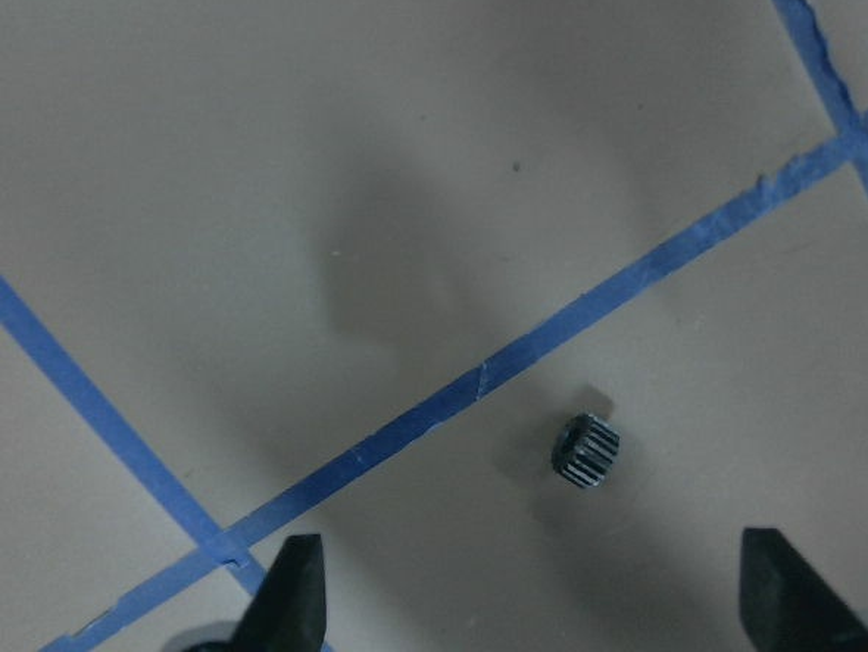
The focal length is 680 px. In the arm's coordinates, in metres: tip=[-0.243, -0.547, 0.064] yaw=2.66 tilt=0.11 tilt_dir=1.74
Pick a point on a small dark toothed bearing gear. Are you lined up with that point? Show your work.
Small dark toothed bearing gear: pixel (586, 445)
Spot straight below the gripper: (500, 435)
Error right in the image ≈ 0.026 m
Error up in the image ≈ -0.001 m
Image right, in the arm's axes = (cos(yaw), sin(yaw)) = (cos(2.66), sin(2.66)) = (-0.886, 0.463)
Image up, in the arm's axes = (-sin(yaw), cos(yaw)) = (-0.463, -0.886)
Move = error right × image right + error up × image up = 0.026 × (-0.886, 0.463) + (-0.001) × (-0.463, -0.886) = (-0.023, 0.013) m
Target = tip + move = (-0.243, -0.547) + (-0.023, 0.013) = (-0.266, -0.534) m
Distance to move = √((-0.023)² + 0.013²) = 0.026 m
Lined up (within 0.02 m)? 0.026 ≥ 0.02, so no
